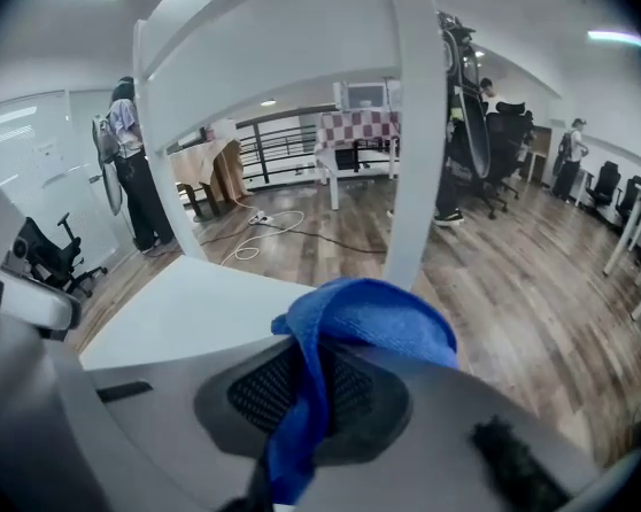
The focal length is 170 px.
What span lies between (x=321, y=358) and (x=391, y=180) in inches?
92.25

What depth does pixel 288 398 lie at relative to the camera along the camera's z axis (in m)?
0.091

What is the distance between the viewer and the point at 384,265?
83.1 centimetres

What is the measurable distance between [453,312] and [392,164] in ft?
6.716

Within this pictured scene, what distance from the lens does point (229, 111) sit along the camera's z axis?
11.4 cm

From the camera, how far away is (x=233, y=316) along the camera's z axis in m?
0.171

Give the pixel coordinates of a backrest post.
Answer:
(414, 125)

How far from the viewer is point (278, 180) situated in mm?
2261

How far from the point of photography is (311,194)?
5.919 feet

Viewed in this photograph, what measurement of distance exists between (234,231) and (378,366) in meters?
1.451

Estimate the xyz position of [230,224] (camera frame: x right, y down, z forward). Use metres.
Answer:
(-0.819, -0.284, 1.440)

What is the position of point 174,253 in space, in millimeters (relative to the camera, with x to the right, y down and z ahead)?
(-1205, -12, 1160)

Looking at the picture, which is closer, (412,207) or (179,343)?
(412,207)

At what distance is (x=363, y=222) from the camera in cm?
120.1

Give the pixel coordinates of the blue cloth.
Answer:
[368, 312]

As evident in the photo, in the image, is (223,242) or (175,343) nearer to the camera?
(175,343)

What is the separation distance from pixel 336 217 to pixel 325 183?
1.000m

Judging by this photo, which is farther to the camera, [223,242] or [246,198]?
[246,198]

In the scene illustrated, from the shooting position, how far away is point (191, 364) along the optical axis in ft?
0.189
